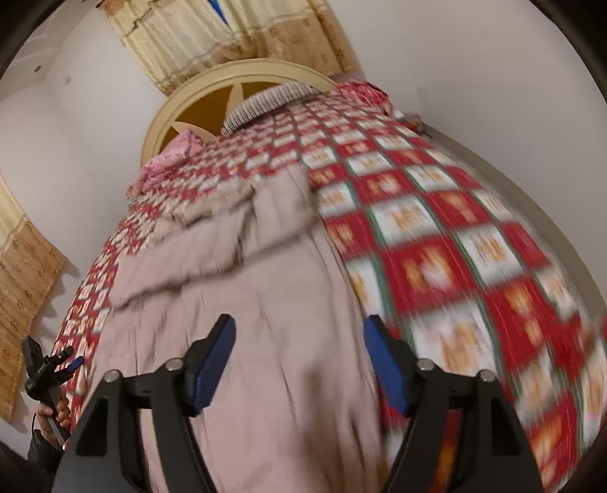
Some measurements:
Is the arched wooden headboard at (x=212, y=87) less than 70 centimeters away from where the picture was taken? nope
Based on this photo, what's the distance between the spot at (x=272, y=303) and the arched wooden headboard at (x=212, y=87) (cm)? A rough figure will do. around 166 centimeters
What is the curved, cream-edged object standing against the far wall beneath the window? A headboard
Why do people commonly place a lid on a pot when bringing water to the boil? A lid retains heat, so the water boils sooner.
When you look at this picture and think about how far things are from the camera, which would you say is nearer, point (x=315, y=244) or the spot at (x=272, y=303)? the spot at (x=272, y=303)
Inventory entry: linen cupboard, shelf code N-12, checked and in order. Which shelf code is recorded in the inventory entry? The recorded shelf code is N-12.
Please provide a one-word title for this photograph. Bedroom
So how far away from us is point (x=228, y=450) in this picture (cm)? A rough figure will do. around 13 centimeters
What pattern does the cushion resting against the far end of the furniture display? Stripes
